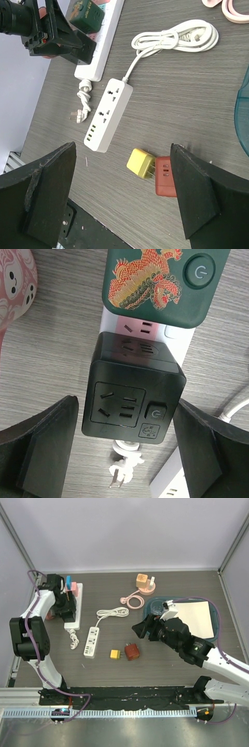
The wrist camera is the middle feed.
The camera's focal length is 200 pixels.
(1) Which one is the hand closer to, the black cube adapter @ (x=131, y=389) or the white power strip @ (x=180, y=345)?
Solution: black cube adapter
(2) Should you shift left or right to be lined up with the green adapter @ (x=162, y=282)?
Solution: right
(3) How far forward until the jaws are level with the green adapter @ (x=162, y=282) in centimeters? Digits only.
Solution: 1.4
